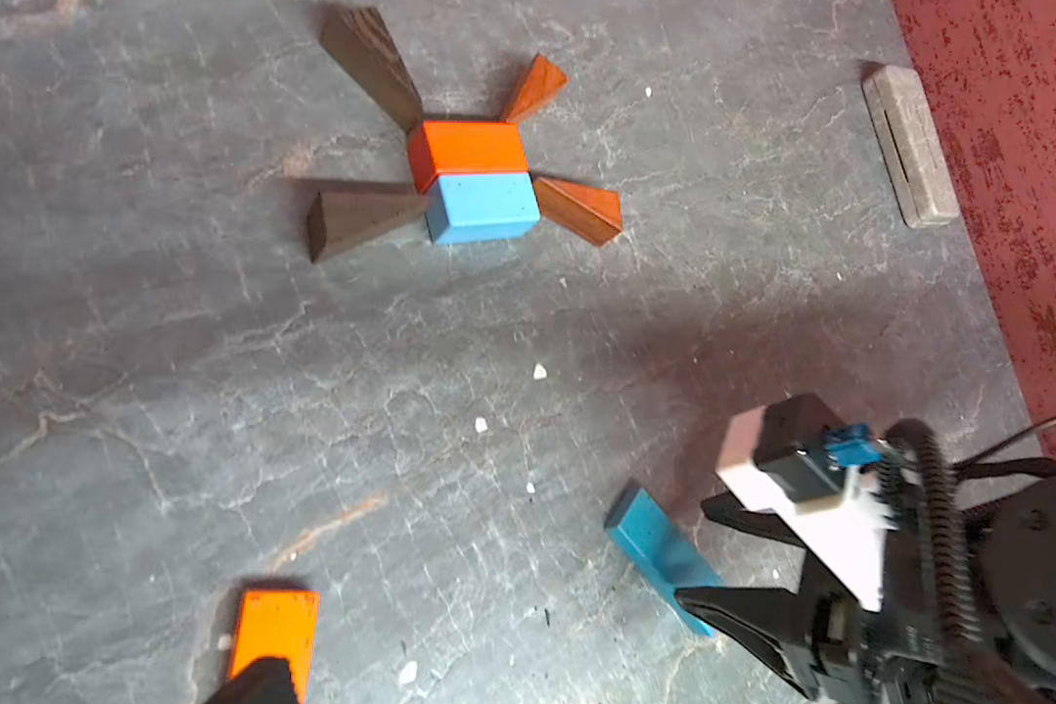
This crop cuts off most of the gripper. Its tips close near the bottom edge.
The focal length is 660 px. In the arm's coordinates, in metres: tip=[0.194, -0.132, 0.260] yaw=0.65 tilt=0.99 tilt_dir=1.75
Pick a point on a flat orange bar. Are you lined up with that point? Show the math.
Flat orange bar: pixel (276, 634)
Going straight down, the gripper lands at: (298, 620)
Gap right in the picture ≈ -0.009 m
Gap up in the picture ≈ -0.005 m
Picture right, in the arm's axes = (cos(yaw), sin(yaw)) = (cos(0.65), sin(0.65)) = (0.796, 0.605)
Picture up, in the arm's axes = (-sin(yaw), cos(yaw)) = (-0.605, 0.796)
Move = gap right × picture right + gap up × picture up = -0.009 × (0.796, 0.605) + (-0.005) × (-0.605, 0.796) = (-0.004, -0.009) m
Goal = tip + move = (0.194, -0.132) + (-0.004, -0.009) = (0.190, -0.141) m
Distance to move = √((-0.004)² + (-0.009)²) = 0.010 m
Lined up (within 0.02 m)? 0.010 < 0.02, so yes
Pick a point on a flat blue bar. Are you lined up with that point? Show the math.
Flat blue bar: pixel (656, 552)
Going straight down, the gripper lands at: (298, 620)
Gap right in the picture ≈ 0.190 m
Gap up in the picture ≈ 0.030 m
Picture right, in the arm's axes = (cos(yaw), sin(yaw)) = (cos(0.65), sin(0.65)) = (0.796, 0.605)
Picture up, in the arm's axes = (-sin(yaw), cos(yaw)) = (-0.605, 0.796)
Move = gap right × picture right + gap up × picture up = 0.190 × (0.796, 0.605) + 0.030 × (-0.605, 0.796) = (0.133, 0.139) m
Goal = tip + move = (0.194, -0.132) + (0.133, 0.139) = (0.327, 0.007) m
Distance to move = √(0.133² + 0.139²) = 0.192 m
Lined up (within 0.02 m)? 0.192 ≥ 0.02, so no
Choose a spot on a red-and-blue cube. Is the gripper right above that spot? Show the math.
Red-and-blue cube: pixel (475, 180)
Going straight down, the gripper lands at: (298, 620)
Gap right in the picture ≈ 0.054 m
Gap up in the picture ≈ 0.211 m
Picture right, in the arm's axes = (cos(yaw), sin(yaw)) = (cos(0.65), sin(0.65)) = (0.796, 0.605)
Picture up, in the arm's axes = (-sin(yaw), cos(yaw)) = (-0.605, 0.796)
Move = gap right × picture right + gap up × picture up = 0.054 × (0.796, 0.605) + 0.211 × (-0.605, 0.796) = (-0.085, 0.201) m
Goal = tip + move = (0.194, -0.132) + (-0.085, 0.201) = (0.109, 0.069) m
Distance to move = √((-0.085)² + 0.201²) = 0.218 m
Lined up (within 0.02 m)? 0.218 ≥ 0.02, so no
